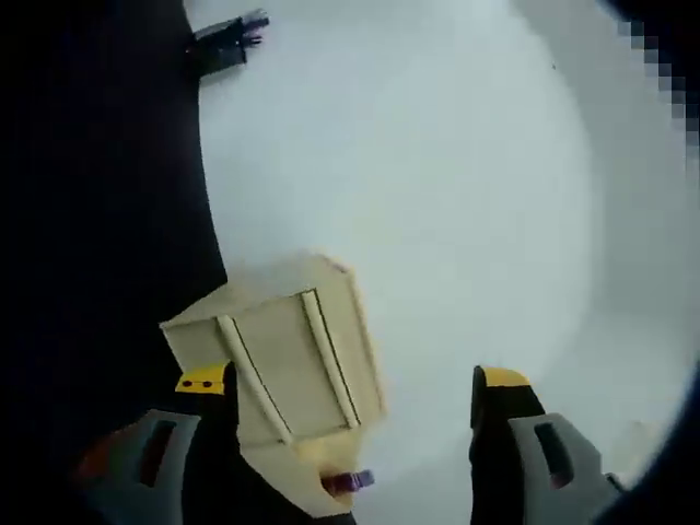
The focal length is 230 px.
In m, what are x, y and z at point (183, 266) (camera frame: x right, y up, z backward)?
(-0.169, -0.002, -0.184)

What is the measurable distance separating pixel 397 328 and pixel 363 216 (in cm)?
19.9

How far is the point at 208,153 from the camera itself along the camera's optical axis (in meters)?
0.277

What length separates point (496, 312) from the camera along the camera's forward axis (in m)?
0.449

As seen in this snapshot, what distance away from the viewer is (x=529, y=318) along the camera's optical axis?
0.497 meters

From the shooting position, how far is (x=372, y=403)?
0.520ft

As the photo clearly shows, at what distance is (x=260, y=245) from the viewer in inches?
12.51

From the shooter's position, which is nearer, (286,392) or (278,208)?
(286,392)

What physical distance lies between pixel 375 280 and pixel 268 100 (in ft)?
1.135

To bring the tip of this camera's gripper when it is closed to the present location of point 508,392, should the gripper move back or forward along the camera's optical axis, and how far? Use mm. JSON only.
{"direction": "back", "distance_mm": 56}

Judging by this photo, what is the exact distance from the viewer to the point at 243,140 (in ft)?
0.944

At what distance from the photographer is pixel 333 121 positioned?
0.316 m

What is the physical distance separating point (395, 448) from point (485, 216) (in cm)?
59.7

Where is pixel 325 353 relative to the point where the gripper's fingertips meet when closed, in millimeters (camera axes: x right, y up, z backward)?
(-16, -9, -19)

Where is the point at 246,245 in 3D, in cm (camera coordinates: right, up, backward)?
(-15.7, 2.7, -31.3)

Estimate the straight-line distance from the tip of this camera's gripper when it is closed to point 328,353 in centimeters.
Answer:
2.6

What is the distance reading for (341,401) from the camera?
15.1 cm

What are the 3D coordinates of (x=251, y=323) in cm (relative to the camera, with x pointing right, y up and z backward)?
(-6.4, -3.7, -13.1)

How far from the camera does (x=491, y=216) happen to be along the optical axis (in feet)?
1.353

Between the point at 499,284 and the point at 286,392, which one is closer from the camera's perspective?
the point at 286,392

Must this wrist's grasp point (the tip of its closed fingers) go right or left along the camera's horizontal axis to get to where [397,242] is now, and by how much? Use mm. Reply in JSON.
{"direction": "right", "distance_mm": 73}

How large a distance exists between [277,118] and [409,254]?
1.010ft

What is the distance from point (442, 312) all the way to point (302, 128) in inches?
15.73

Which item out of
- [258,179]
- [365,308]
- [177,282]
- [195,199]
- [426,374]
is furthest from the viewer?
[426,374]

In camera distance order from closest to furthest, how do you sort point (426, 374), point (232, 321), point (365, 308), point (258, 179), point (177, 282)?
1. point (232, 321)
2. point (177, 282)
3. point (258, 179)
4. point (365, 308)
5. point (426, 374)

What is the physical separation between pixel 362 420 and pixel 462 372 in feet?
1.304

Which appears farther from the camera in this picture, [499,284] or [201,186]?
[499,284]
